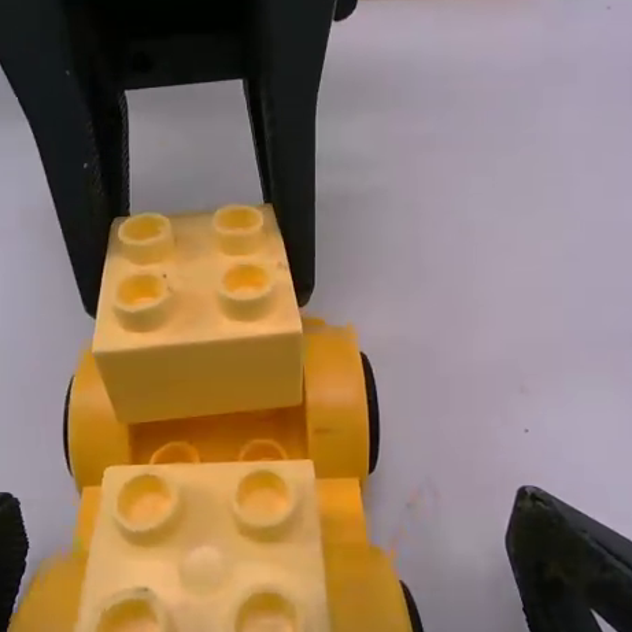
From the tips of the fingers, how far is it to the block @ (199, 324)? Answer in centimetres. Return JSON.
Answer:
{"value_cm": 3.7}
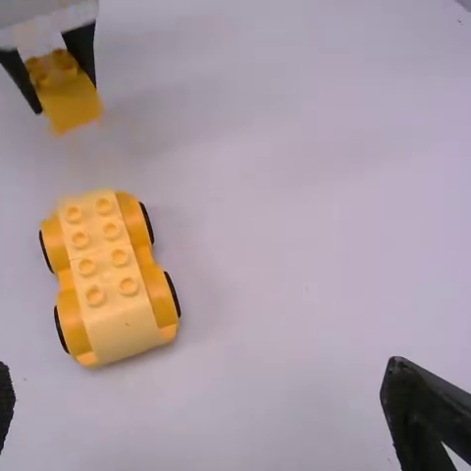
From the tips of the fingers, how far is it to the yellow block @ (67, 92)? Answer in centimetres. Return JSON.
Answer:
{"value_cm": 18.3}
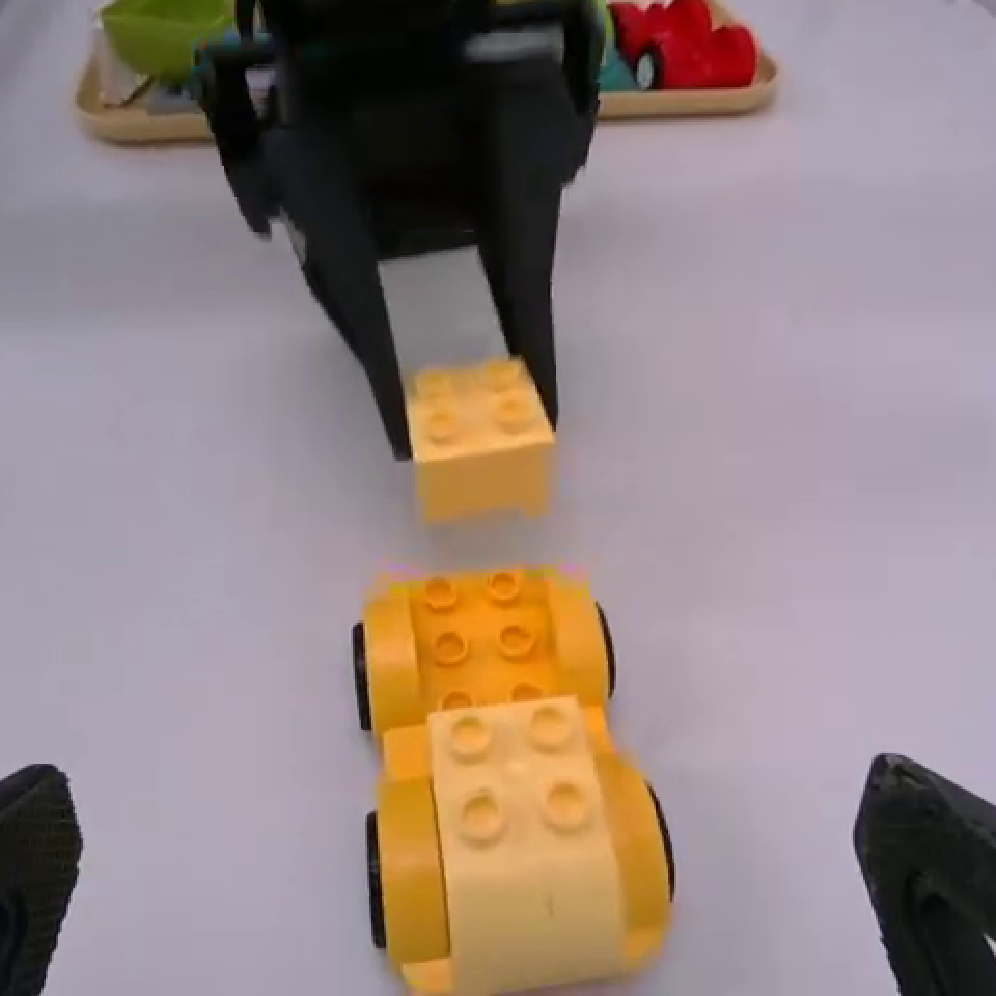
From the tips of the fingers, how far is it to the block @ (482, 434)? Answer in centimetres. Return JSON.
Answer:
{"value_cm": 10.4}
